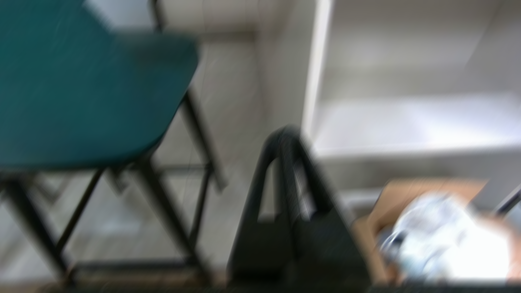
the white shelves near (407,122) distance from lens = 23.1 inches
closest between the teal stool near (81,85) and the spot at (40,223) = the teal stool near (81,85)
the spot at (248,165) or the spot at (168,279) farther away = the spot at (248,165)
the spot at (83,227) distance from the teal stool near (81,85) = 33.0 inches
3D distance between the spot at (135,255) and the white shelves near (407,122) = 35.3 inches
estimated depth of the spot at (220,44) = 79.6 inches
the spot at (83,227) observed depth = 36.4 inches
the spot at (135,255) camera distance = 33.7 inches
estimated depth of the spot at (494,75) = 27.1 inches
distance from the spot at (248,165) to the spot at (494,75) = 33.7 inches
